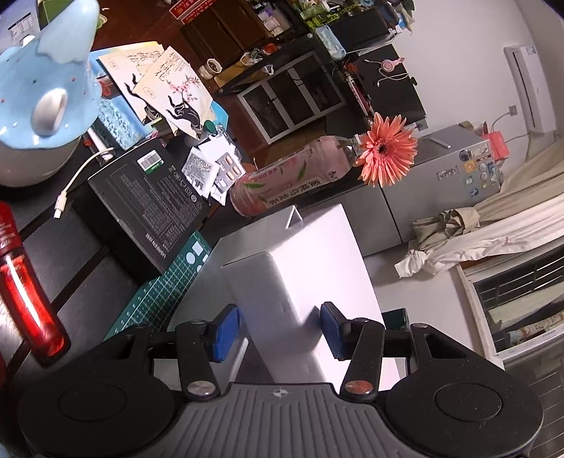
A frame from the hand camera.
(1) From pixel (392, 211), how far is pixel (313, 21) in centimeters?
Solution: 131.0
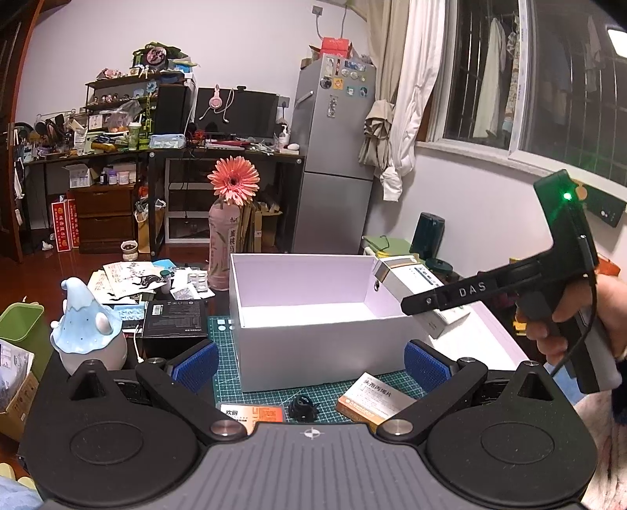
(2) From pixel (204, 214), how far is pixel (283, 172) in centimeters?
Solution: 66.4
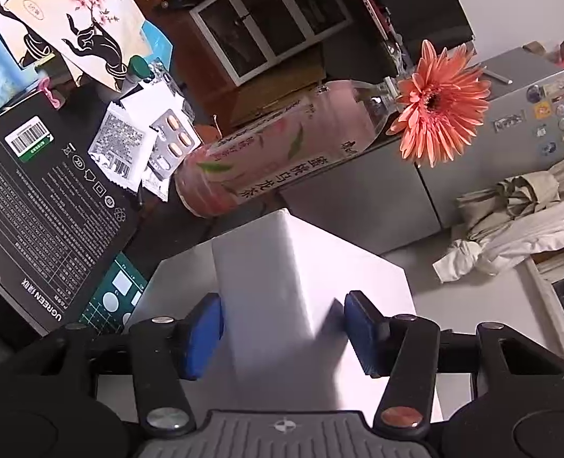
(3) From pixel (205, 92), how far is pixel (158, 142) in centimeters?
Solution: 135.4
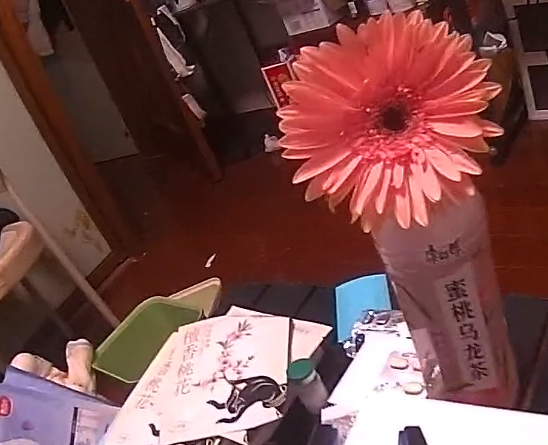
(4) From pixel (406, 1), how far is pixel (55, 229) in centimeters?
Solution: 137.2
